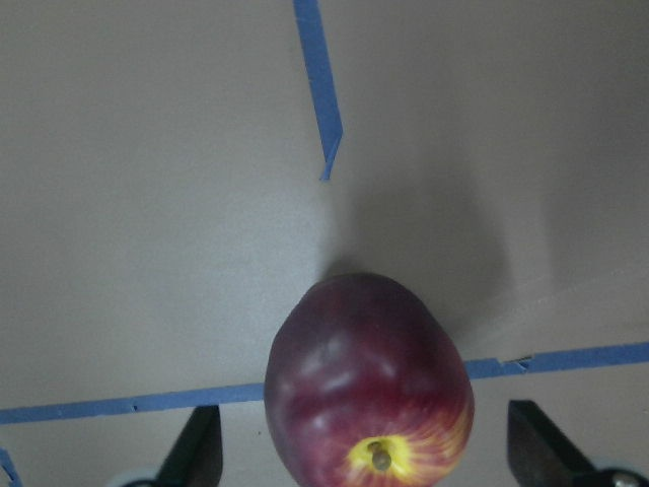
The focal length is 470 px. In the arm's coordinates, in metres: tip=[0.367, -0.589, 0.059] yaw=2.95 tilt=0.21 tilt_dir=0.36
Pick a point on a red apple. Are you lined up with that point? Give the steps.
Red apple: pixel (368, 395)
Where the gripper would land: (361, 413)
Error right in the image ≈ 0.002 m
Error up in the image ≈ 0.009 m
Image right, in the arm's axes = (cos(yaw), sin(yaw)) = (cos(2.95), sin(2.95)) = (-0.982, 0.190)
Image up, in the arm's axes = (-sin(yaw), cos(yaw)) = (-0.190, -0.982)
Move = error right × image right + error up × image up = 0.002 × (-0.982, 0.190) + 0.009 × (-0.190, -0.982) = (-0.004, -0.008) m
Goal = tip + move = (0.367, -0.589) + (-0.004, -0.008) = (0.363, -0.597) m
Distance to move = √((-0.004)² + (-0.008)²) = 0.009 m
Lined up (within 0.02 m)? 0.009 < 0.02, so yes
